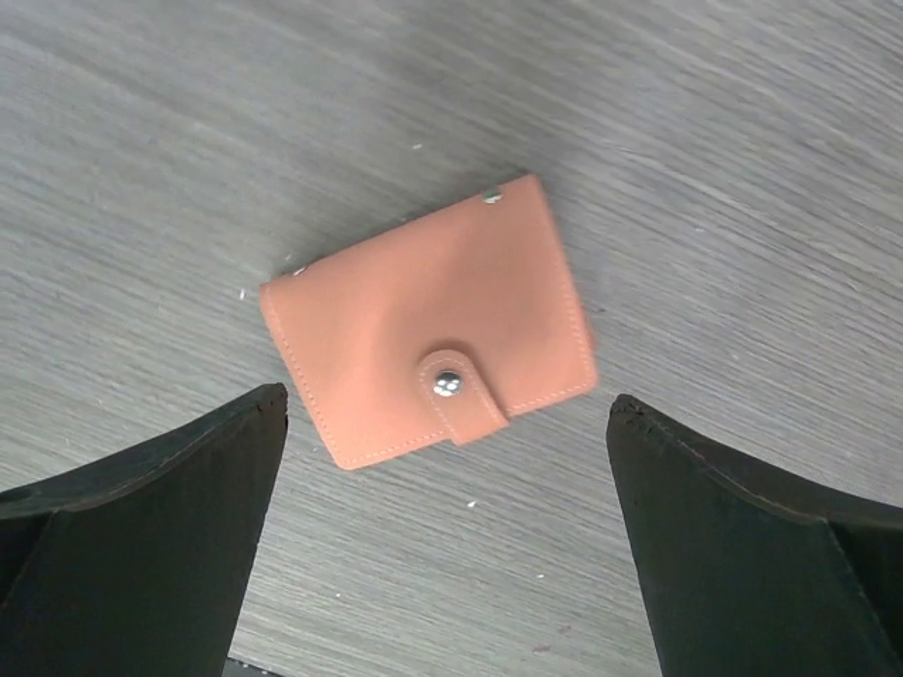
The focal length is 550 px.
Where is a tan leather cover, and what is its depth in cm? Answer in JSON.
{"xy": [462, 289], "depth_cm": 18.9}
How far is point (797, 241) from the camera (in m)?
0.202
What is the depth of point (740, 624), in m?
0.081
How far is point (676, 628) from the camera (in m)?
0.104
